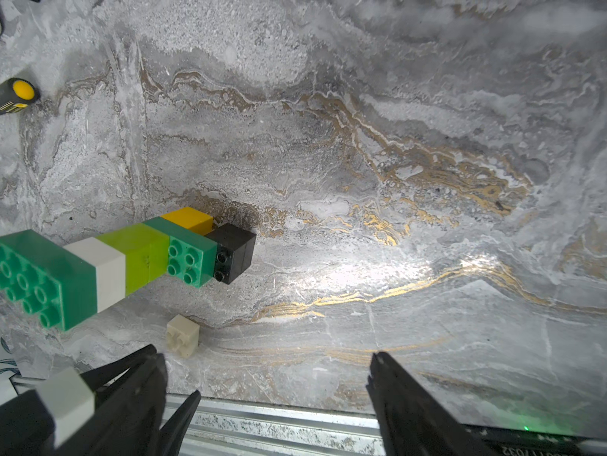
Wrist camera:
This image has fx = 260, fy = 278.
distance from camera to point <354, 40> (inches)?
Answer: 6.7 inches.
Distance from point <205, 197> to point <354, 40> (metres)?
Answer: 0.169 metres.
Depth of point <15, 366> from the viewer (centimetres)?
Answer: 52.3 centimetres.
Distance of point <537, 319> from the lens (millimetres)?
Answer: 186 millimetres.
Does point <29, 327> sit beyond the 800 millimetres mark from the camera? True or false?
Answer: False.
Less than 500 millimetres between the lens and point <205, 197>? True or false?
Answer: True.
